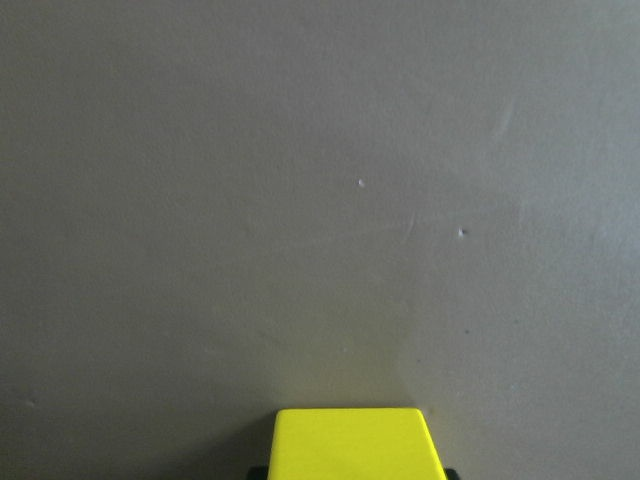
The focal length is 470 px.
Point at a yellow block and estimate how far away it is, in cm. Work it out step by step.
Pixel: (321, 444)
Opposite edges: (272, 444), (432, 444)
Apparent size = 432 - 272 = 160 px
Actual size ≈ 4.8 cm
Depth = focal length · actual size / apparent size = 470 · 4.8 / 160 = 14.1 cm
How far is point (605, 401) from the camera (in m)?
0.165
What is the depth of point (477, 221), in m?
0.147
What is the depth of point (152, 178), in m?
0.140
